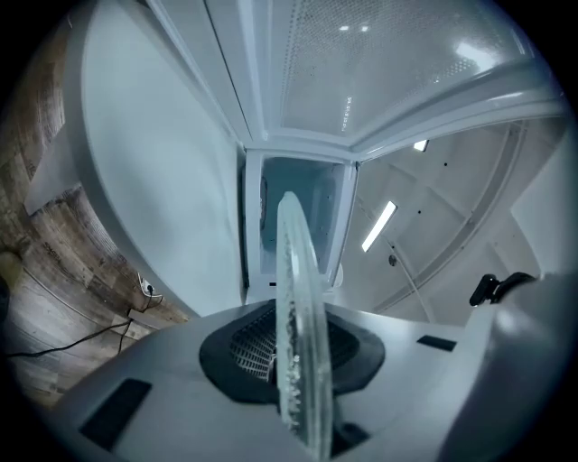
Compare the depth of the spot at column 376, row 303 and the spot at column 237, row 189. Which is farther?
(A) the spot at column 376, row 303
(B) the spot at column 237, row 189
A
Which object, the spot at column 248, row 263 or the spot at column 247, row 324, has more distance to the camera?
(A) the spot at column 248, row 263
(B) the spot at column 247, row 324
A
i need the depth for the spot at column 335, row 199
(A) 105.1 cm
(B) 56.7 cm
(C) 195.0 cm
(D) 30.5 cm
D
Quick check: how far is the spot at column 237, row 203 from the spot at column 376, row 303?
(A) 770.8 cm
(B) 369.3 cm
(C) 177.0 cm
B
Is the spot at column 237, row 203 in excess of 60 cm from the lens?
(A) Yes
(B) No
B
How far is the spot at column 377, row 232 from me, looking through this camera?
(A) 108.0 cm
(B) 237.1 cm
B
